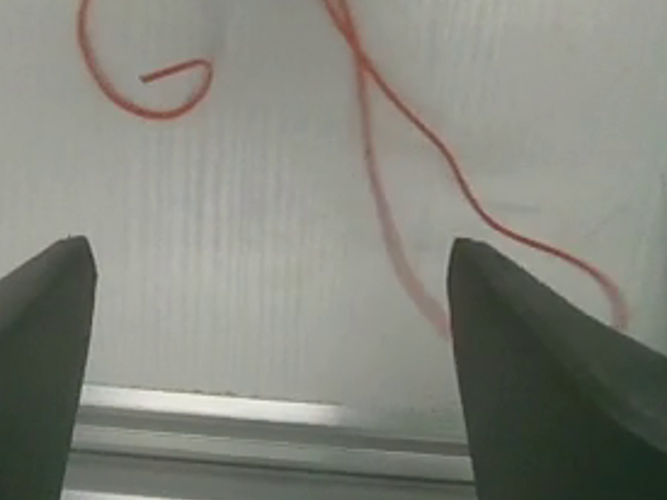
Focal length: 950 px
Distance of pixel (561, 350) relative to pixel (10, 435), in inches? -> about 2.3 inches
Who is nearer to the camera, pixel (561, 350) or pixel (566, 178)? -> pixel (561, 350)
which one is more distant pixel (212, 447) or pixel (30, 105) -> pixel (212, 447)
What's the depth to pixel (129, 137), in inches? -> about 11.5 inches
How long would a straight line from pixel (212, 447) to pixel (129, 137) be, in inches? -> about 4.5 inches
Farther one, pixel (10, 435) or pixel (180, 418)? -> pixel (180, 418)
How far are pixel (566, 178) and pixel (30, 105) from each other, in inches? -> about 6.7 inches
